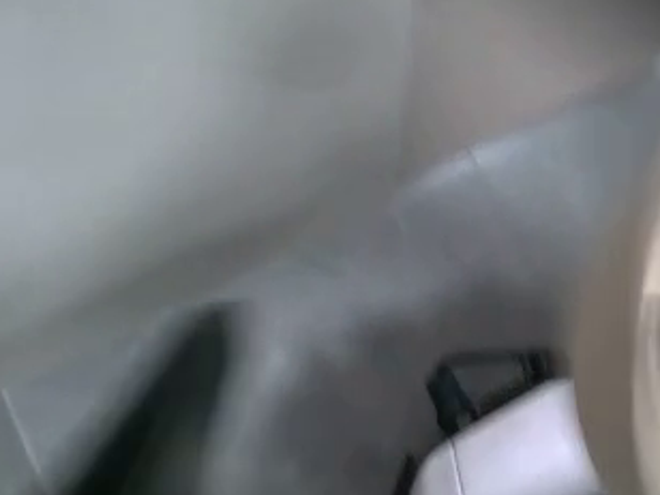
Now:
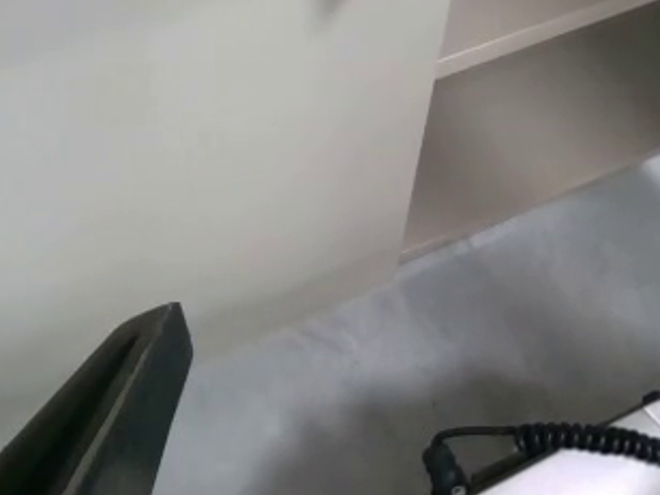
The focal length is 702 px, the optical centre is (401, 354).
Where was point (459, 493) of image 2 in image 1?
[464, 420]
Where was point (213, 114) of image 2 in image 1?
[170, 18]
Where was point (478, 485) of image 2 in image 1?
[483, 412]
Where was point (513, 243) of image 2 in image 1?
[519, 156]
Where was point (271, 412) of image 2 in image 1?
[273, 344]
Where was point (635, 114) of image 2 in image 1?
[647, 8]
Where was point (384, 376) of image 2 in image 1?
[388, 302]
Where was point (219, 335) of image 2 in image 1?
[211, 270]
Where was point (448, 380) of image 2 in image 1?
[455, 304]
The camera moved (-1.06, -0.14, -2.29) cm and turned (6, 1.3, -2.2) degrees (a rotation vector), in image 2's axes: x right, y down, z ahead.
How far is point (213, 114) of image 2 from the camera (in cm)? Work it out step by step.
Match in image 1: (170, 18)
Lens distortion: small
With the camera's turn undone = (170, 18) rotated by (-6, -1.3, 2.2) degrees = (174, 94)
Parallax in x = 174 − 213 = -39 px
Pixels from centre = 174 − 401 = -227 px
Depth = (focal length × move right − pixels from centre × move ahead) / parallax = (702 × (-1.06) − (-227) × (-2.29)) / (-39) = (-744.12 − 519.83) / (-39) = -1263.95 / (-39) = 32.4 cm
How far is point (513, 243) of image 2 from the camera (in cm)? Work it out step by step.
Match in image 1: (519, 156)
Lens distortion: small
With the camera's turn undone = (519, 156) rotated by (-6, -1.3, 2.2) degrees = (506, 238)
Parallax in x = 506 − 513 = -7 px, too small to triangulate
Estimated depth ≈ 79.6 cm
